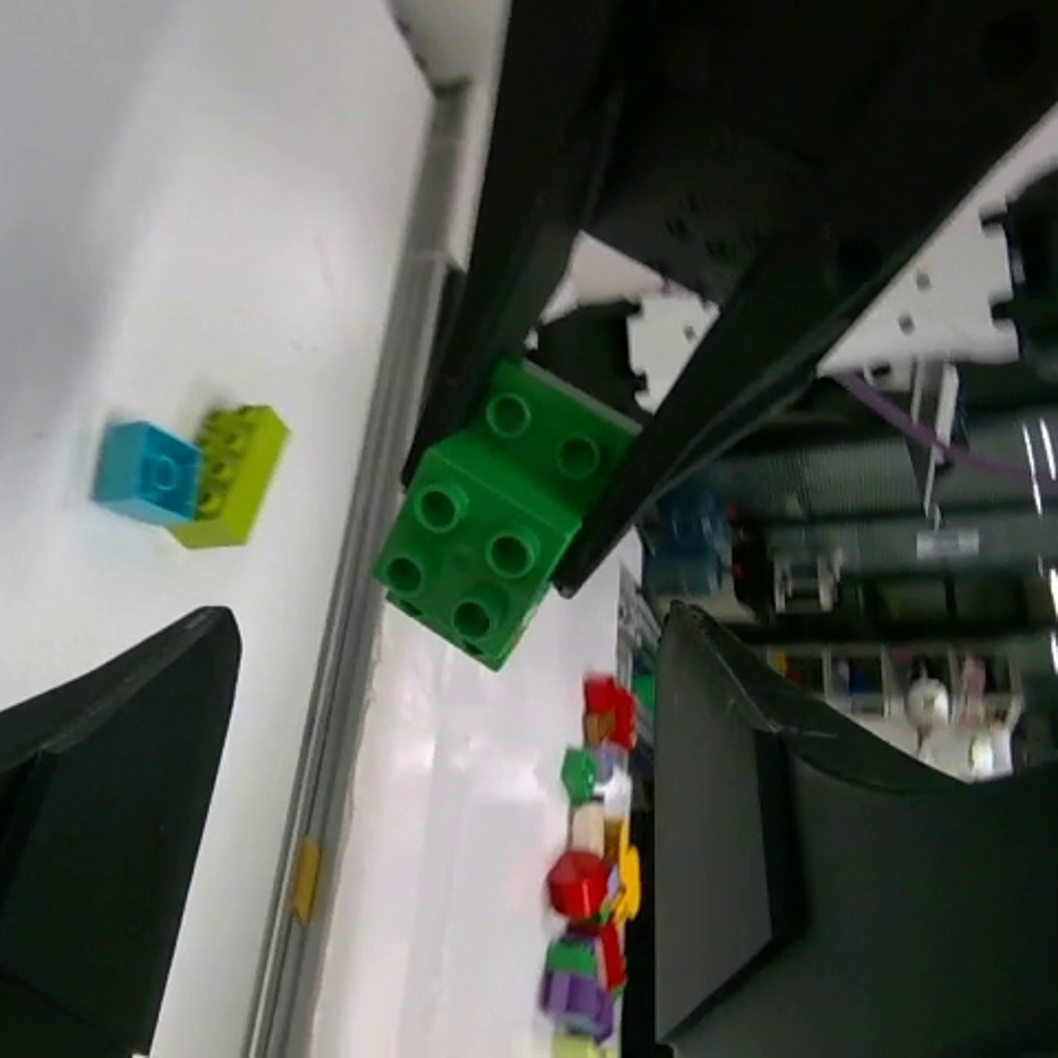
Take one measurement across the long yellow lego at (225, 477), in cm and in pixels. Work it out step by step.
Physical size ≈ 6.6 cm
Endpoints: (199, 547), (254, 405)
Size in the image = √((254 - 199)² + (547 - 405)²) = 152 px
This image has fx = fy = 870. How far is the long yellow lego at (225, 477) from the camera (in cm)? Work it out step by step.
Distance from the camera = focal length × physical size / size in the image = 870 × 6.6 / 152 = 37.8 cm
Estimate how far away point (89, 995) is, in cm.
9.7
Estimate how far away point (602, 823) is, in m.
0.81
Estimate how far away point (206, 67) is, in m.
0.41
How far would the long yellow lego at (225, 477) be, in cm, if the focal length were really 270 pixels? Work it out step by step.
Distance from the camera = focal length × physical size / size in the image = 270 × 6.6 / 152 = 11.7 cm
